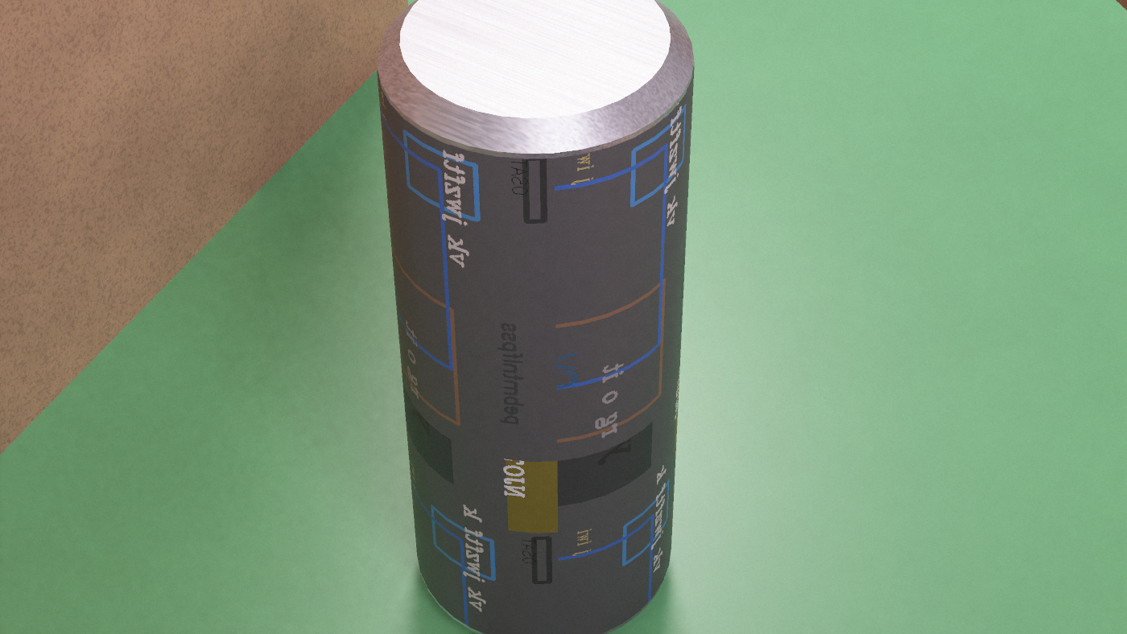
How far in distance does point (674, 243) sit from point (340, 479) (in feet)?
0.41

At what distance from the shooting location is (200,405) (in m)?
0.47

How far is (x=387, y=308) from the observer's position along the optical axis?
1.602 feet

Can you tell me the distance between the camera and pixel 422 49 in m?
0.34

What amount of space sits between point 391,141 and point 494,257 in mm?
26

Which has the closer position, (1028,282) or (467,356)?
(467,356)

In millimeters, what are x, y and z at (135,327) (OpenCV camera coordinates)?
(-101, 2, 484)

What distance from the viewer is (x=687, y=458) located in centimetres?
45.2

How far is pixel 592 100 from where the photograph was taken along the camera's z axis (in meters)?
0.33

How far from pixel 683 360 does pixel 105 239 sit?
0.14 meters

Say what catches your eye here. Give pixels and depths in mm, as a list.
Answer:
- can [539,299]: 345 mm

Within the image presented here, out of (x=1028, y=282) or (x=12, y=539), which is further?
(x=1028, y=282)

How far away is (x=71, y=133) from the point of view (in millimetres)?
440

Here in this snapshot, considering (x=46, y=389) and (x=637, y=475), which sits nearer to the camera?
(x=637, y=475)

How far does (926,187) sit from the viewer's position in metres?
0.52

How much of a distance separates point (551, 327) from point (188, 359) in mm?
153

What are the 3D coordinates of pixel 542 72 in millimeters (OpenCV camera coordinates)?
(-3, -40, 332)

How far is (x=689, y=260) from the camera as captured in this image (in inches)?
19.70
